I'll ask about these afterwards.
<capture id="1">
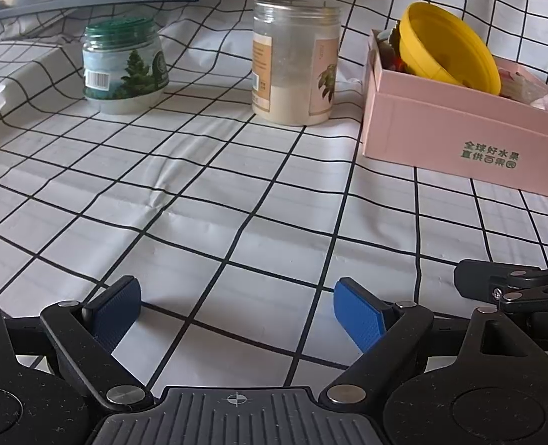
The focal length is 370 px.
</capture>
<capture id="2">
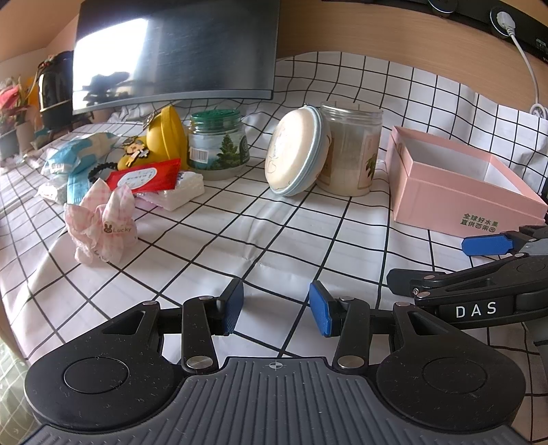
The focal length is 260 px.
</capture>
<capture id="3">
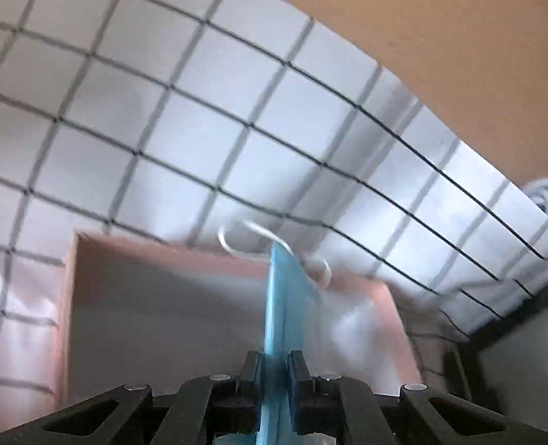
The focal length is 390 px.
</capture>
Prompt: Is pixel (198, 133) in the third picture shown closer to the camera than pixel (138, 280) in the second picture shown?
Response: no

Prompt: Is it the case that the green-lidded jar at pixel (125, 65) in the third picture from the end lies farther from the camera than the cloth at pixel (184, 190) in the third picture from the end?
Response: yes

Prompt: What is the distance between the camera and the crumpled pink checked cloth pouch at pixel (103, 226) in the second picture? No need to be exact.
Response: 7 inches

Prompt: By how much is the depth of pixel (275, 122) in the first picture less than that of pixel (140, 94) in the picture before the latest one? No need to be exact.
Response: 7 inches

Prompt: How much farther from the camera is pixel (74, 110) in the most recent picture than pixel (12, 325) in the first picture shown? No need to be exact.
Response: 4 inches

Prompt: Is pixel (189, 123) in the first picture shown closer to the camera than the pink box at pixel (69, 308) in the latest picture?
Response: no

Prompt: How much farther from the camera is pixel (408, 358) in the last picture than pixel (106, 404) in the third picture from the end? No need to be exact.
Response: 6 inches

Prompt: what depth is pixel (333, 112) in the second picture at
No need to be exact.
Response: 10 inches

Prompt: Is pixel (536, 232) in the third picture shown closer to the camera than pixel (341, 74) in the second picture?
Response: yes

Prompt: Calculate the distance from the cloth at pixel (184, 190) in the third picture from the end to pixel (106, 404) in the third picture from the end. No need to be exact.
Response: 7 inches

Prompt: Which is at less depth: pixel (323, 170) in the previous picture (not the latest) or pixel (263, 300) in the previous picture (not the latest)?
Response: pixel (263, 300) in the previous picture (not the latest)

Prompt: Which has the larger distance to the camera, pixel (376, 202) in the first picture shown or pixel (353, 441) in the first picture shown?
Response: pixel (376, 202) in the first picture shown

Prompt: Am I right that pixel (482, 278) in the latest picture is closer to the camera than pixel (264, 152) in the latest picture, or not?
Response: no

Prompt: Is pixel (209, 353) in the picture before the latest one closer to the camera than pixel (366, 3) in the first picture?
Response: yes

